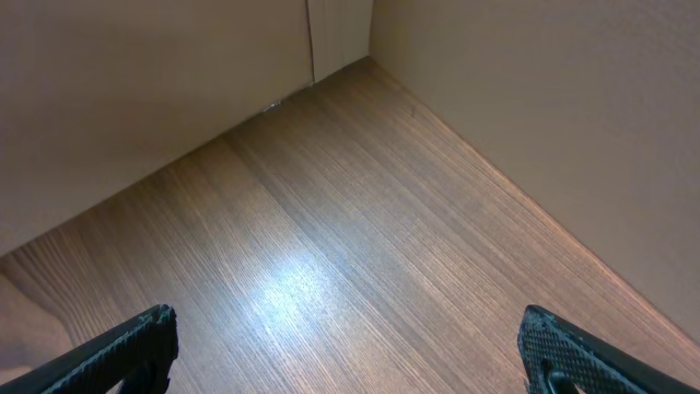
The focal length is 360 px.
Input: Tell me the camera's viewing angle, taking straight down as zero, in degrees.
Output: 29
